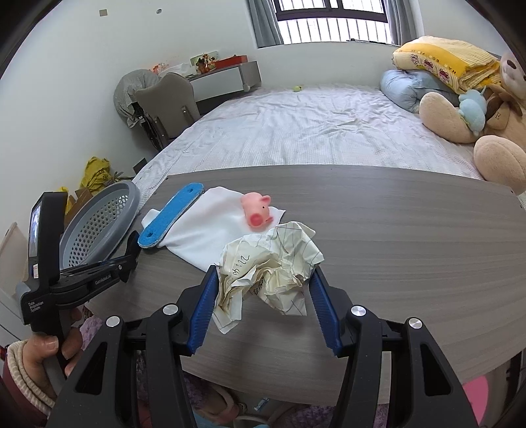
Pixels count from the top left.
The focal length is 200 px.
### Does the pink toy pig fit in 5 cm of space side to side? Yes or no?
Yes

### Who is nearer to the camera, the paper at (269, 265) or the blue sponge at (156, 230)?
paper

### What's the biggest dimension of the pink toy pig? Report lengths in centimetres. Leave out the unit.
4.2

### How far away does the pink toy pig sit from the point where this was shot? Report lengths in centimetres. Leave out the unit.
22.3

